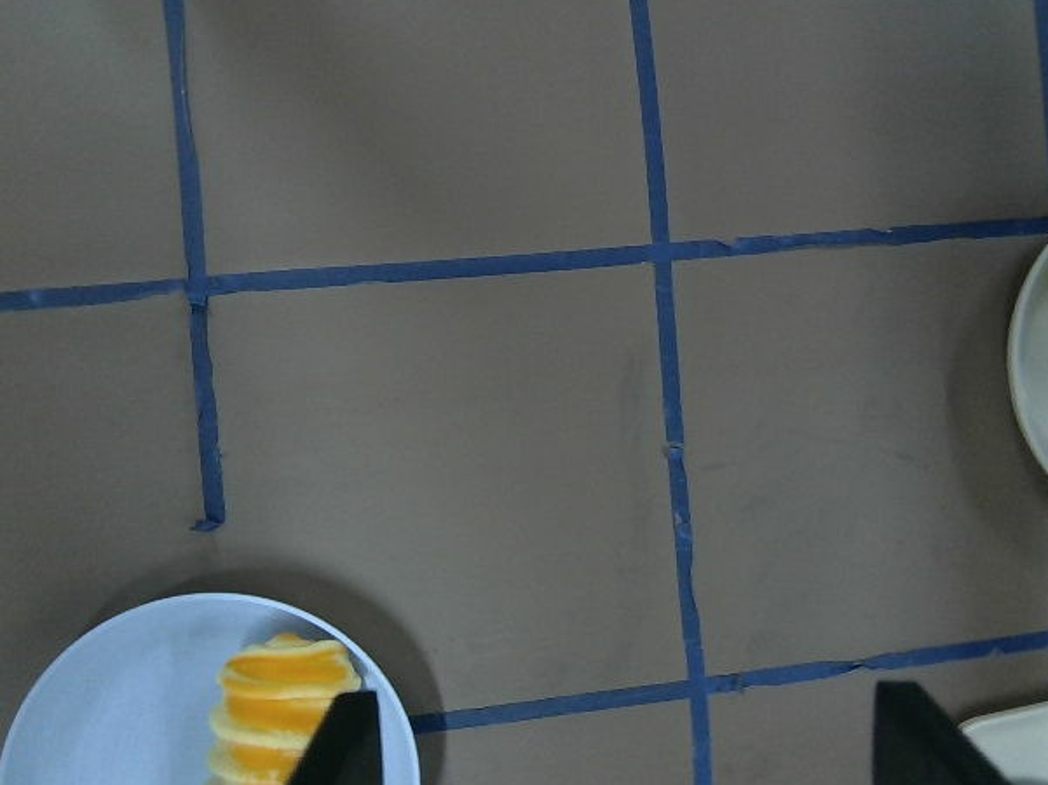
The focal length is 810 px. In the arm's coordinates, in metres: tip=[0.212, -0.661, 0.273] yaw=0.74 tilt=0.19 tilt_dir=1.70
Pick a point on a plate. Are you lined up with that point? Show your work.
Plate: at (110, 738)
Where the gripper would land: (530, 545)
Error right in the image ≈ -0.215 m
Error up in the image ≈ -0.090 m
Image right, in the arm's axes = (cos(yaw), sin(yaw)) = (cos(0.74), sin(0.74)) = (0.738, 0.674)
Image up, in the arm's axes = (-sin(yaw), cos(yaw)) = (-0.674, 0.738)
Move = error right × image right + error up × image up = -0.215 × (0.738, 0.674) + (-0.090) × (-0.674, 0.738) = (-0.098, -0.211) m
Target = tip + move = (0.212, -0.661) + (-0.098, -0.211) = (0.114, -0.872) m
Distance to move = √((-0.098)² + (-0.211)²) = 0.233 m
Lined up (within 0.02 m)? 0.233 ≥ 0.02, so no
